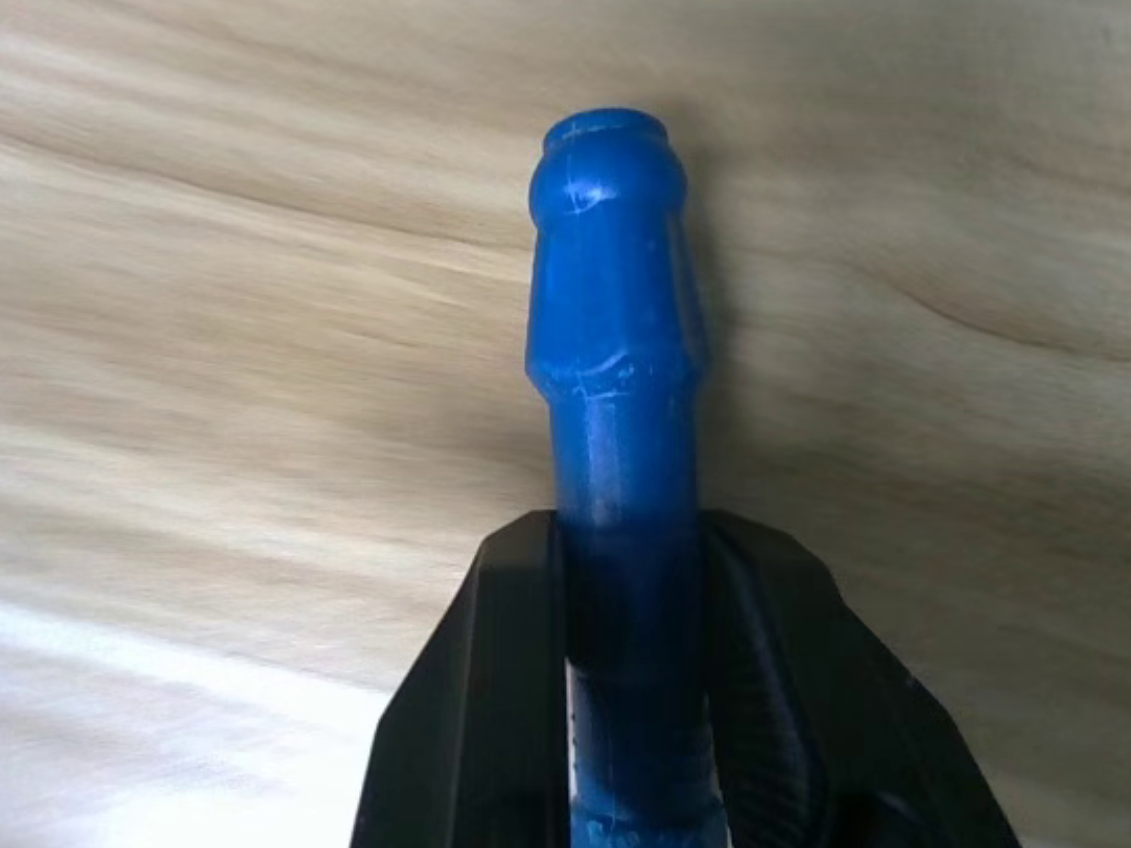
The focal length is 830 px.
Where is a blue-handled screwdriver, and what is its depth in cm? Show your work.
Pixel: (613, 477)
Edge pixels: (556, 512), (696, 505)
Apparent size = √((696 - 556)² + (512 - 505)²) = 140 px
Real size ≈ 1.5 cm
Distance from the camera = focal length · real size / apparent size = 830 · 1.5 / 140 = 8.9 cm
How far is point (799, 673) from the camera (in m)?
0.07
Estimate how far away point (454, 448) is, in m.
0.12
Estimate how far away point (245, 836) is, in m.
0.12
